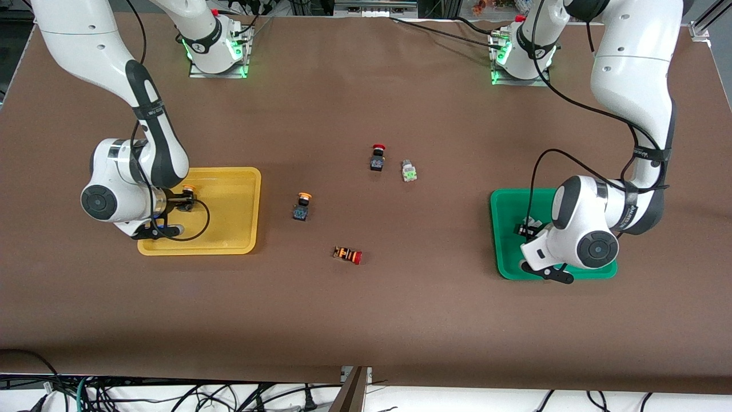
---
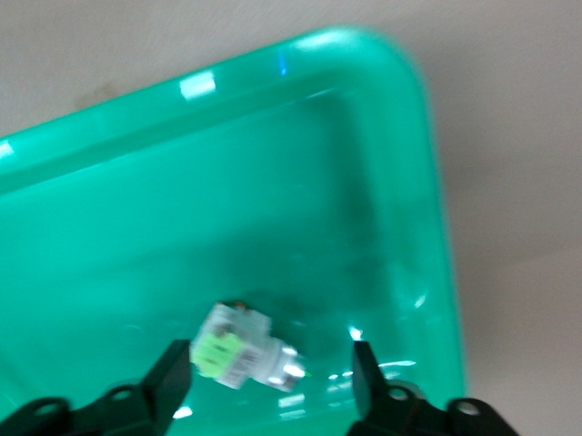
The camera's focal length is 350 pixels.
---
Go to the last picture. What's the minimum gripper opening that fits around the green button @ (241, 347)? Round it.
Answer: about 5 cm
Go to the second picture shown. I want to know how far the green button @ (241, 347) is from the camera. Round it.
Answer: about 21 cm
